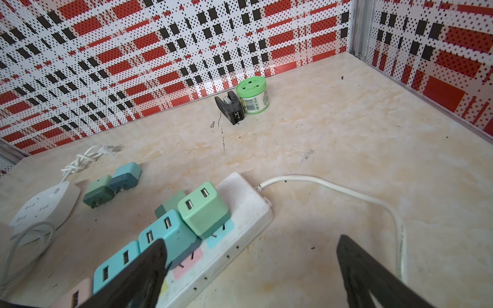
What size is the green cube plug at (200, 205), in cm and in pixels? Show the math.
True size ≈ 4.9 cm
Edges: (191, 192), (217, 229)
Size in the image = sqrt((217 - 191)^2 + (229 - 192)^2) = 45 px
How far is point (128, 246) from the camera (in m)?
0.162
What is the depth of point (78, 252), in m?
0.268
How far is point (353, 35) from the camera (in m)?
0.474
